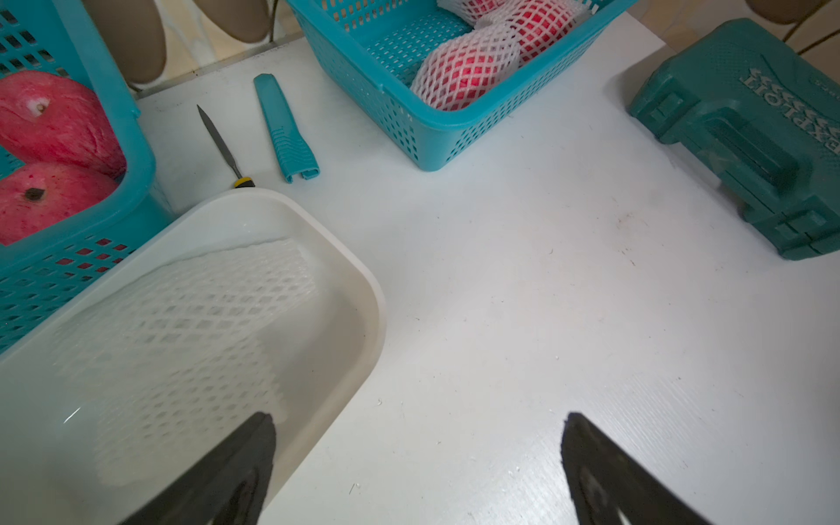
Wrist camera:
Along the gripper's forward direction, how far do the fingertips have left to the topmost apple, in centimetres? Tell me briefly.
Looks like 17.3 cm.
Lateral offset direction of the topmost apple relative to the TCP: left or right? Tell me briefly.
From what I can see, left.
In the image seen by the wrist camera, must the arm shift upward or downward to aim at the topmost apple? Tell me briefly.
In the picture, up.
